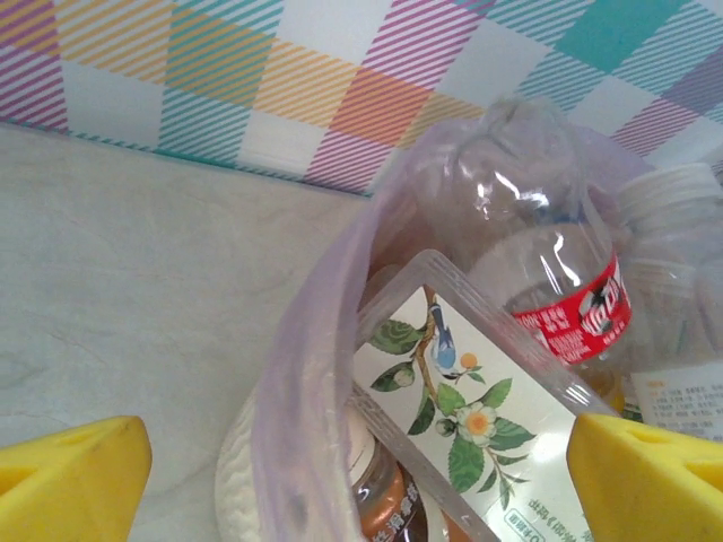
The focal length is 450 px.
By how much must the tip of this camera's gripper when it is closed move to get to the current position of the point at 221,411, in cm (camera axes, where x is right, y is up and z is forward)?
(-11.9, -8.8, 29.9)

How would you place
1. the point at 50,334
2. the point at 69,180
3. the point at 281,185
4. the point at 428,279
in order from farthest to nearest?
1. the point at 281,185
2. the point at 69,180
3. the point at 50,334
4. the point at 428,279

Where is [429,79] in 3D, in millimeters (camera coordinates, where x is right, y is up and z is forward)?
(78, 202, 462)

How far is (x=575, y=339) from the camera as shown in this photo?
0.578 feet

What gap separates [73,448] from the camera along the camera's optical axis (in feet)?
0.242

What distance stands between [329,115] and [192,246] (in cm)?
20.5

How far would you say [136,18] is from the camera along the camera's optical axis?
0.374 metres

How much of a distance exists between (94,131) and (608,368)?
1.691 feet

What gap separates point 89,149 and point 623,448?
0.523 meters

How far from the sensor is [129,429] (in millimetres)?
85

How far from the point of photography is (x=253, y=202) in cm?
51.1

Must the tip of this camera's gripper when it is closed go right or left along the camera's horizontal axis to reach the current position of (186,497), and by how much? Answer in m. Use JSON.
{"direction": "left", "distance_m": 0.135}

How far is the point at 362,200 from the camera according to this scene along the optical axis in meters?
0.592

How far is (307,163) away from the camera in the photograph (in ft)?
1.801

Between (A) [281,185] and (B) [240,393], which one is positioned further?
(A) [281,185]

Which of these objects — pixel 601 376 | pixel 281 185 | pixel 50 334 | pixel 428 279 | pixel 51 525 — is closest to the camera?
pixel 51 525

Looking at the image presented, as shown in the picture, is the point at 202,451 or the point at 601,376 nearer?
the point at 601,376

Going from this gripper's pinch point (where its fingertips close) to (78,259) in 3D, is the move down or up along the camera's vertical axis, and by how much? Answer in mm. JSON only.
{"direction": "up", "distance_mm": 47}

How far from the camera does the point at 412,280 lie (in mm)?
145

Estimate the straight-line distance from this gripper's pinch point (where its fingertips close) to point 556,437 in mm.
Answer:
69

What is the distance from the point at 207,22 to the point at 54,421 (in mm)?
352

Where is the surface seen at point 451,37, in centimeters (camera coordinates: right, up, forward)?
(9.2, 22.6, 42.3)

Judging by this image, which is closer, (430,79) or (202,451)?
(202,451)

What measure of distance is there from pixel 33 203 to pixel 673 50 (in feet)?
2.156

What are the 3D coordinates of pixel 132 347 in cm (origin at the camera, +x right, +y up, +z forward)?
(-19.4, -6.5, 38.5)

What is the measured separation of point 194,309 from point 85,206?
147 mm

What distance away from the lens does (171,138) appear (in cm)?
49.1
